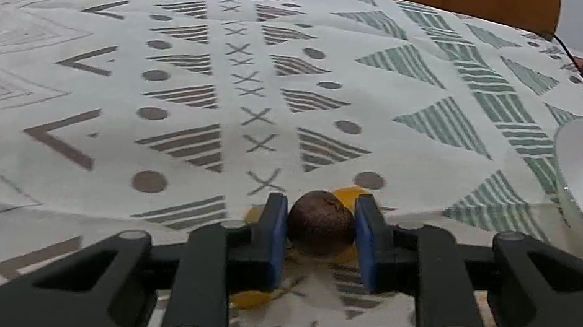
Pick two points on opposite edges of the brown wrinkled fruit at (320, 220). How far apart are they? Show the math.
Real span ~ 2.0 cm
Edge pixels: (320, 191), (320, 256)
Span in the image = 256 - 191 = 65 px
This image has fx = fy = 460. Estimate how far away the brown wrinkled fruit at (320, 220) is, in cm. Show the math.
Distance from the camera = focal length * real span / span in the image = 460 * 2.0 / 65 = 14.2 cm
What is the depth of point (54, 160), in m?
0.211
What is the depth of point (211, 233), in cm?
9.7
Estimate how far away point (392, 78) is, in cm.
37.9
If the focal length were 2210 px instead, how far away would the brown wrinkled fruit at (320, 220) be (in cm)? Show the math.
Distance from the camera = focal length * real span / span in the image = 2210 * 2.0 / 65 = 68.0 cm
